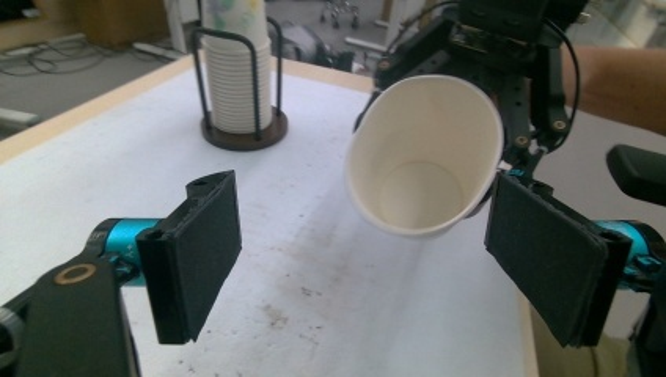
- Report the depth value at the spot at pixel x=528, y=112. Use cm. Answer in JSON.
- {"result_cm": 19}
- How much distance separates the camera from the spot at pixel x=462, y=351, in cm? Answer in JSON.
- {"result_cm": 24}
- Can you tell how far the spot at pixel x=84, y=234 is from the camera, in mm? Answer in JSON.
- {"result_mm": 286}
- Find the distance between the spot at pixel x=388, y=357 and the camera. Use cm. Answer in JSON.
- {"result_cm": 23}
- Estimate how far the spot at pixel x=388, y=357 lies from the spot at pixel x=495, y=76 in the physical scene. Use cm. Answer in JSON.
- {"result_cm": 19}
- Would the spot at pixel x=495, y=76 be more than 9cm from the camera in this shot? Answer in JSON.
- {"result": true}
